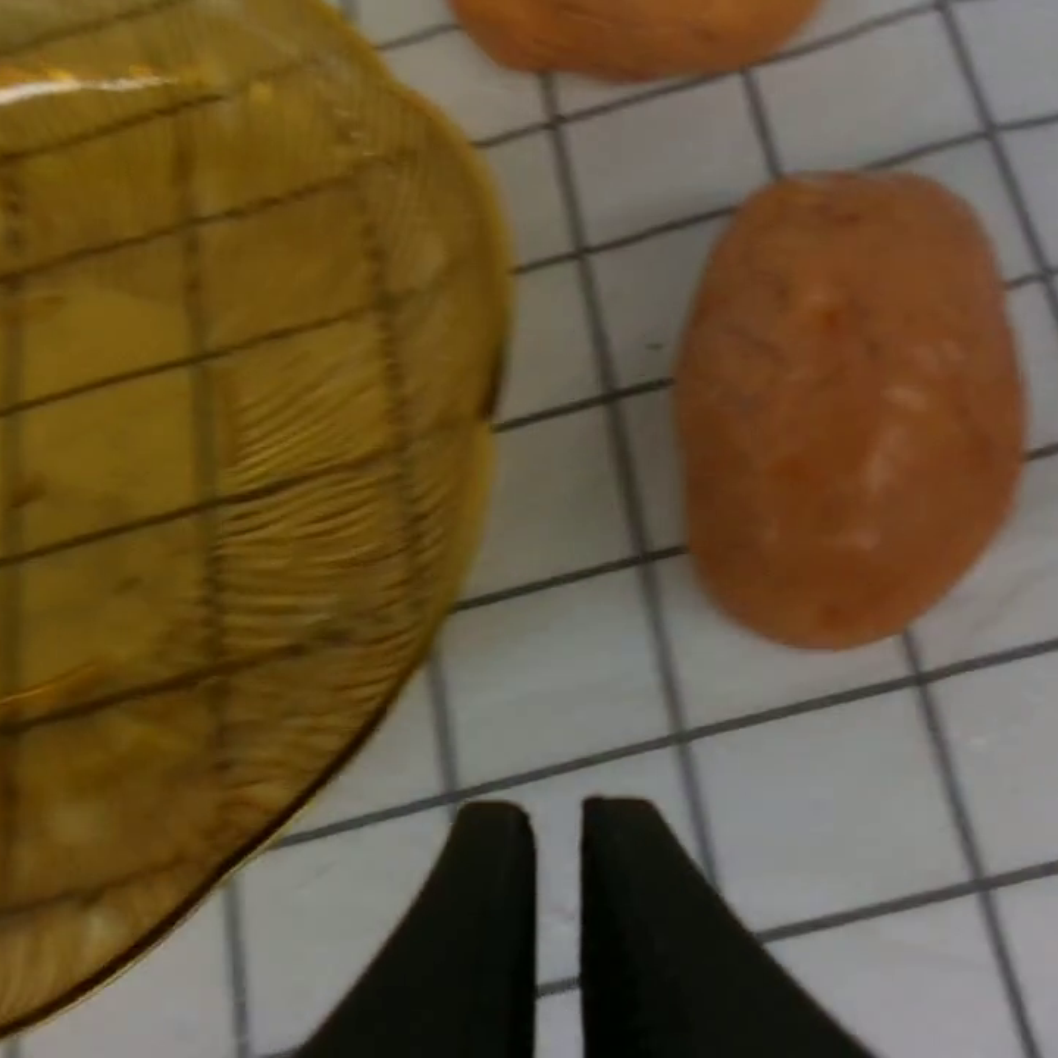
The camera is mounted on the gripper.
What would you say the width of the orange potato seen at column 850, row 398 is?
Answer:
6.1 cm
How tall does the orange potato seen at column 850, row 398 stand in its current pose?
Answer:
5.9 cm
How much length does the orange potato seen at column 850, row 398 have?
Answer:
8.7 cm
